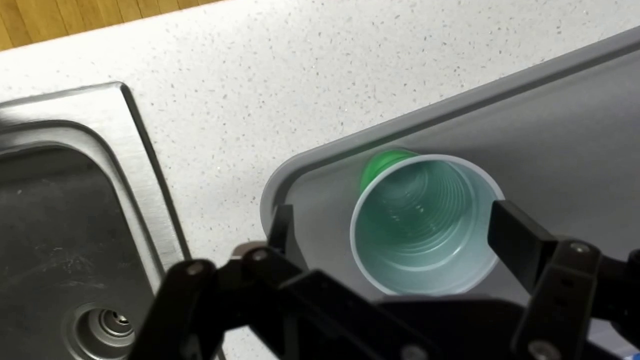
(1) Compute the depth of the point at x=74, y=90 in camera coordinates. A rough figure will do.
Solution: Its depth is about 308 millimeters.
(2) Q: distance between the point at x=379, y=197 and the point at x=378, y=41? A rough figure will do.
Solution: That's roughly 132 millimeters.
(3) Camera distance of the point at x=305, y=254? A rough figure will do.
Solution: 347 millimeters from the camera.
(4) Measure the straight-line distance from the point at x=53, y=69 to the point at x=305, y=254. A rough figure will do.
Solution: 268 millimeters or so.
(5) The point at x=189, y=85 and the point at x=74, y=90: distance? A rough figure will do.
Solution: Estimated: 97 millimeters.
(6) How far does the point at x=189, y=85 lie from the point of view of this shot? A rough figure will do.
Solution: It's about 308 millimeters away.
(7) The point at x=208, y=143 — depth? A rough figure will do.
Solution: Roughly 321 millimeters.
(8) From the camera, how far is the point at x=378, y=41? A rough figure will do.
Solution: Roughly 299 millimeters from the viewpoint.
